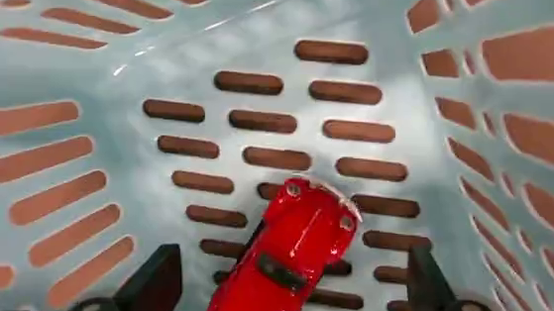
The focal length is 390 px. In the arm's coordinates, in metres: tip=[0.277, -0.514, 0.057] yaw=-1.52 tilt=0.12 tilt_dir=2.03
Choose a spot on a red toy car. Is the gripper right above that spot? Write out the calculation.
Red toy car: pixel (280, 265)
Where the gripper would land: (305, 230)
Offset right in the image ~ -0.011 m
Offset up in the image ~ -0.015 m
Image right, in the arm's axes = (cos(yaw), sin(yaw)) = (cos(-1.52), sin(-1.52)) = (0.051, -0.999)
Image up, in the arm's axes = (-sin(yaw), cos(yaw)) = (0.999, 0.051)
Move = offset right * image right + offset up * image up = -0.011 * (0.051, -0.999) + (-0.015) * (0.999, 0.051) = (-0.016, 0.010) m
Target = tip + move = (0.277, -0.514) + (-0.016, 0.010) = (0.261, -0.504) m
Distance to move = sqrt((-0.016)**2 + 0.010**2) = 0.019 m
Lined up (within 0.02 m)? 0.019 < 0.02, so yes
